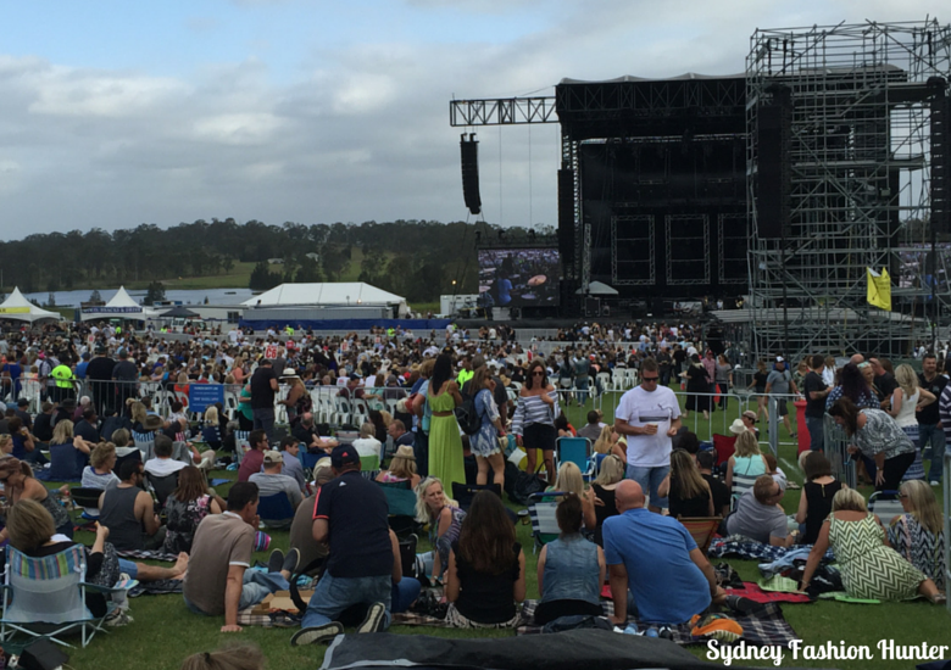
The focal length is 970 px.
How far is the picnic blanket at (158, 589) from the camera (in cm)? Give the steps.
Edges: (130, 589), (183, 585)
Actual size ≈ 35.9 cm
Size in pixels = sqrt((183 - 130)^2 + (589 - 585)^2) = 53 px
Depth = focal length * actual size / size in pixels = 970 * 35.9 / 53 = 657.0 cm
